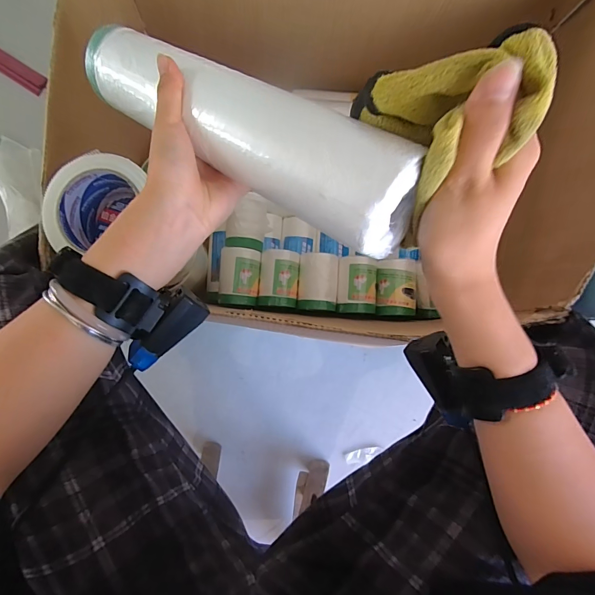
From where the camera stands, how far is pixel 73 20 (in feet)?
1.33

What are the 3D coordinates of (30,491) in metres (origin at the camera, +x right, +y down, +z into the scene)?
(-0.204, 0.148, 0.253)

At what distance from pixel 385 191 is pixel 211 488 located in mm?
370

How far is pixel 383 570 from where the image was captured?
316mm

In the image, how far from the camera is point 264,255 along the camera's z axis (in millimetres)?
608

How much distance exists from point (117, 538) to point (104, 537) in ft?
0.04

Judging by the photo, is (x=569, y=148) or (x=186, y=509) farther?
(x=569, y=148)

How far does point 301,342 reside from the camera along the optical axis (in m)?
0.70

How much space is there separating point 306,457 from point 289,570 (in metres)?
0.32

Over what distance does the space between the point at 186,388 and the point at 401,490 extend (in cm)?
45.1

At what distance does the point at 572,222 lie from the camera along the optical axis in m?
0.46

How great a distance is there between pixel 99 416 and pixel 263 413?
0.43 meters

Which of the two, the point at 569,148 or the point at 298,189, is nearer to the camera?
the point at 298,189

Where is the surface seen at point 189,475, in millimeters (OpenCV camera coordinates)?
(-118, 194, 373)

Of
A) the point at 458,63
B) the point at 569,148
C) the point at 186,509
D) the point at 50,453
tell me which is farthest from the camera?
the point at 569,148

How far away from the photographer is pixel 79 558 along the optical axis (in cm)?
27.0

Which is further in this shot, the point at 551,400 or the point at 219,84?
the point at 219,84

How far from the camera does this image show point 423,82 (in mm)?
190

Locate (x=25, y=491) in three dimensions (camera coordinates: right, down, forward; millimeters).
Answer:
(-207, 147, 252)

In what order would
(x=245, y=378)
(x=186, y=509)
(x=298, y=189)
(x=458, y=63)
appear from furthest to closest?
(x=245, y=378), (x=186, y=509), (x=298, y=189), (x=458, y=63)

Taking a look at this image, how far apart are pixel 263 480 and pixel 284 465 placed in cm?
5.0

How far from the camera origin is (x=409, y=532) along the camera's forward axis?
32.1cm

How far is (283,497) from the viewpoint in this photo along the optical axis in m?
0.68
